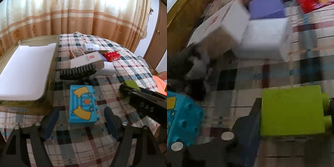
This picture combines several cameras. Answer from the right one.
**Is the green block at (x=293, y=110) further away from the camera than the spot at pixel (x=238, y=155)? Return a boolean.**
true

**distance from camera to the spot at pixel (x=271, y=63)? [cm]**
16.3 cm

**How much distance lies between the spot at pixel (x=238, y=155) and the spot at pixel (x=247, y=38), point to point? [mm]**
109 mm

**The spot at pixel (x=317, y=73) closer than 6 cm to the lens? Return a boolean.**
false

